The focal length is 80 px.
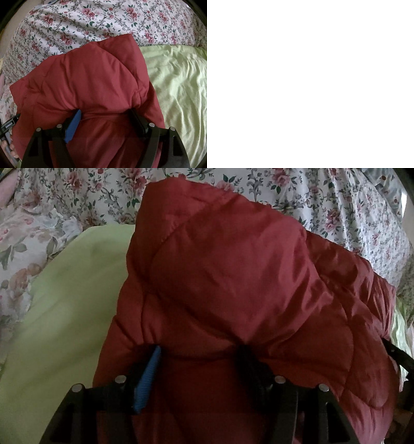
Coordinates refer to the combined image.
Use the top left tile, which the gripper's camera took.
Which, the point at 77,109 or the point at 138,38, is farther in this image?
the point at 138,38

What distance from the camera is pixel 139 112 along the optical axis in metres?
0.096

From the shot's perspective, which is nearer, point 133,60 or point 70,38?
point 133,60

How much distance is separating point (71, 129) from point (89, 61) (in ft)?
0.273

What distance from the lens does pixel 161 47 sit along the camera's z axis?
213 mm

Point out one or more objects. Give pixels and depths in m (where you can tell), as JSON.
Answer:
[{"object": "floral bedsheet", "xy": [77, 26], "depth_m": 0.181}, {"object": "pale green sheet", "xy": [181, 84]}]

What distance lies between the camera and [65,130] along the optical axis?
2.44 inches

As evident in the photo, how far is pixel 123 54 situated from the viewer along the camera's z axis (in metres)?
0.099

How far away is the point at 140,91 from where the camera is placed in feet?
0.336

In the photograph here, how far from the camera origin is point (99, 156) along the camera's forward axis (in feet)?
0.201

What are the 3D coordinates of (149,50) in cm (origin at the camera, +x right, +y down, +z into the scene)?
(15.3, -12.9, 21.9)

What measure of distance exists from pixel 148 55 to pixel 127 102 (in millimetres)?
197

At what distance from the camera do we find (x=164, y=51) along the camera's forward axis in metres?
0.201

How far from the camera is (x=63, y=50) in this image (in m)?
0.239

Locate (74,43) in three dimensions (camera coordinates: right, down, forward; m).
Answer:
(-0.103, -0.155, 0.226)

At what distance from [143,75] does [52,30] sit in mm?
297

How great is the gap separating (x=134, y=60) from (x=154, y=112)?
2.93 inches
